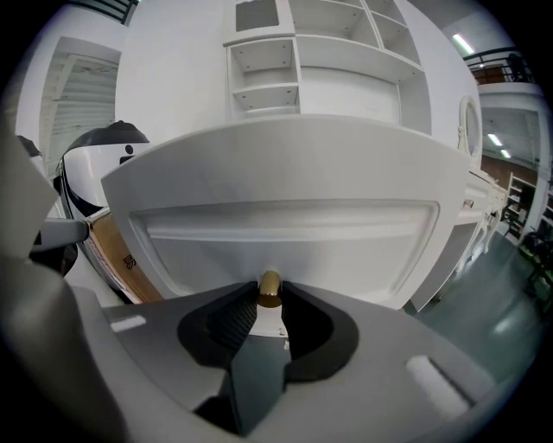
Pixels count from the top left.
distance camera the small brass knob located at 270,288
[A] 4 inches
[B] 8 inches
=> A
So how far away from us is pixel 257,266 in this picture?
[A] 8 inches
[B] 4 inches
=> B
Is pixel 287,228 more distant from the camera than 8.9 inches?
[A] No
[B] Yes
=> A
What's the camera depth reading for pixel 359,257?
[A] 2 inches
[B] 4 inches
[C] 3 inches
[D] 6 inches
=> B
